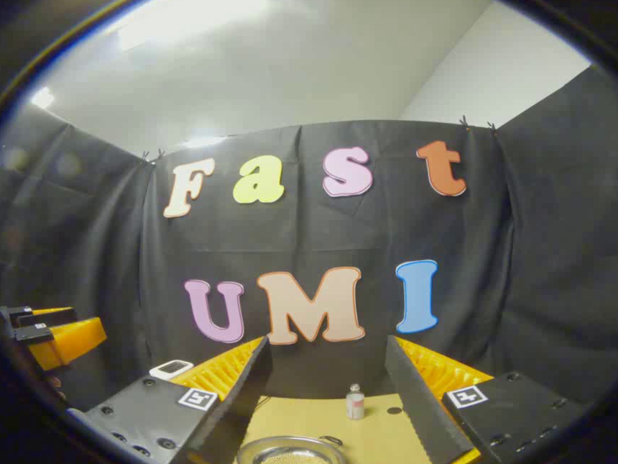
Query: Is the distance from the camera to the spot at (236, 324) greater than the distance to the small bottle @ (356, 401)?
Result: yes
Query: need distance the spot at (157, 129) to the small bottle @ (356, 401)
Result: about 2999 mm
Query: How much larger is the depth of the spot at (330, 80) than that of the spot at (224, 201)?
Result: about 902 mm
